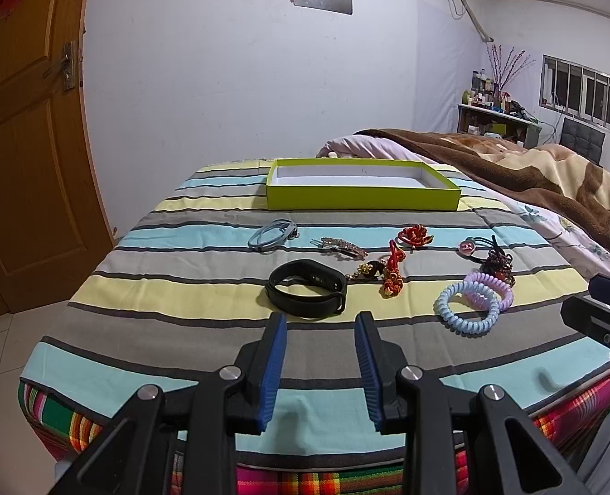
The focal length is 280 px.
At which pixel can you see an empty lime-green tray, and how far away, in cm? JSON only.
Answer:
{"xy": [362, 199], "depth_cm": 35.9}

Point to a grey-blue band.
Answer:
[272,235]

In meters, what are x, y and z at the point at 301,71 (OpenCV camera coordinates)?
(-0.029, -0.949, 1.288)

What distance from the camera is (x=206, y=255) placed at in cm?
27.9

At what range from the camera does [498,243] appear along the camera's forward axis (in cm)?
29.2

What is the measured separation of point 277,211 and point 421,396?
0.320 metres

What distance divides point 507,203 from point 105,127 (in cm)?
151.6

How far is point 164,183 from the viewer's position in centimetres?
122.9

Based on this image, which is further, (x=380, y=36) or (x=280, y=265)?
(x=380, y=36)

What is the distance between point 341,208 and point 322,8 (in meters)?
1.497

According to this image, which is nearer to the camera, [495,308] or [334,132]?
[495,308]

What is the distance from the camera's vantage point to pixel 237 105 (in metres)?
1.230

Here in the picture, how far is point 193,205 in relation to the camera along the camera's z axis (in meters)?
0.389

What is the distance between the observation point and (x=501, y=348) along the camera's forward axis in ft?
0.529

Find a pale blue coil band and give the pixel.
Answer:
[467, 309]

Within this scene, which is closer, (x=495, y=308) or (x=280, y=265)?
(x=495, y=308)

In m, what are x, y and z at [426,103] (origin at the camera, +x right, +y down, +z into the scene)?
(0.944, -1.140, 1.832)

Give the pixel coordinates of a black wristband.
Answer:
(307, 293)

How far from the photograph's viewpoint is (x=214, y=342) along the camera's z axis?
182mm

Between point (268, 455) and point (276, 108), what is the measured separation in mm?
1488

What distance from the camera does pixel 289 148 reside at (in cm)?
148.3

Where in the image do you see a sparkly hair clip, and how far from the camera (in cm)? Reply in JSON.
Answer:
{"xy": [343, 247], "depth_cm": 28.3}

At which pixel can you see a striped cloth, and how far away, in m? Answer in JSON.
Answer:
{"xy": [165, 295], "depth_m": 0.224}
